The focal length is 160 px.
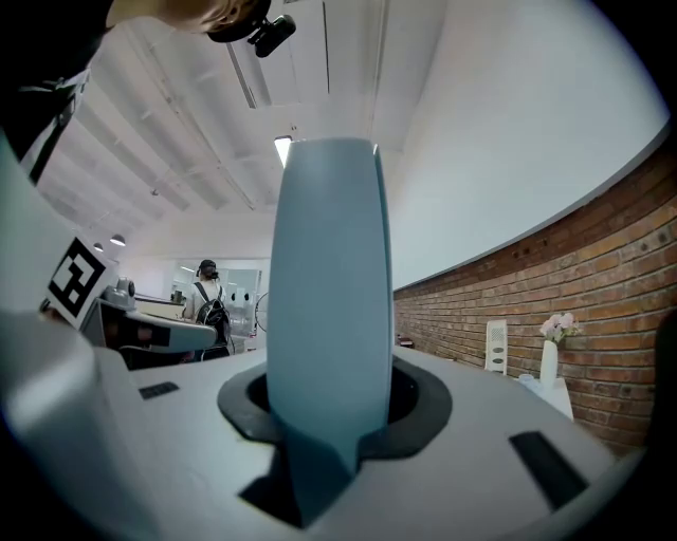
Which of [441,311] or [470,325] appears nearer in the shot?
[470,325]

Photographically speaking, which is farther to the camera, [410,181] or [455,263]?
[410,181]

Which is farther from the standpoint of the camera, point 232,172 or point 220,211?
point 220,211

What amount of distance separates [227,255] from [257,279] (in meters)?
1.335

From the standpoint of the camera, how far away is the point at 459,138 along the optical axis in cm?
74.9

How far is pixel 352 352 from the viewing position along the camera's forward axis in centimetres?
5.7

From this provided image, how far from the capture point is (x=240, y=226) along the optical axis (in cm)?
340.4

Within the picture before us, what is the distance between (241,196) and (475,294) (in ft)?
12.902

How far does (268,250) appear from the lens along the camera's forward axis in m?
3.326

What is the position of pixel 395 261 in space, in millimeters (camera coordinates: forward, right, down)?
(2311, 845, -53)

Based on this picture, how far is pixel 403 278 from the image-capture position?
6.501 feet

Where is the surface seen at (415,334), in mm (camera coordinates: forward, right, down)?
(1823, 973, 884)

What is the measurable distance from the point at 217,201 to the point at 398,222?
389.4 cm

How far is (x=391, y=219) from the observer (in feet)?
7.839

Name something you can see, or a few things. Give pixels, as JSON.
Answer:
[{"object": "folder", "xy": [328, 296]}]

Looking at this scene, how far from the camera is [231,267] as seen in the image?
14.462 feet

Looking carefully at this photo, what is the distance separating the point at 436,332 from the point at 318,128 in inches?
106.27

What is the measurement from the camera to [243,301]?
4.358 metres
